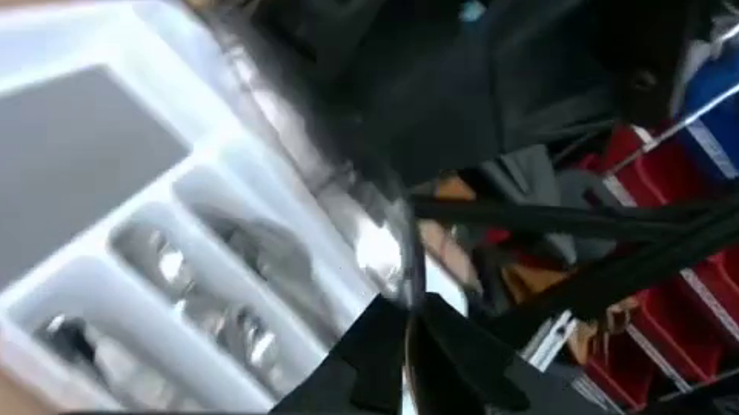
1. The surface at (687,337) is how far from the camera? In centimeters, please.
217.7 cm
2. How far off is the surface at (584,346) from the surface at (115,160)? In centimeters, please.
140.2 cm
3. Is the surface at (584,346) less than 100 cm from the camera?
nope
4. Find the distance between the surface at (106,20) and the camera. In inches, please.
13.8 in
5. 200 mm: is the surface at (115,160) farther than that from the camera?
yep
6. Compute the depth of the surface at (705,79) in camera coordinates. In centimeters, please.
171.3 cm
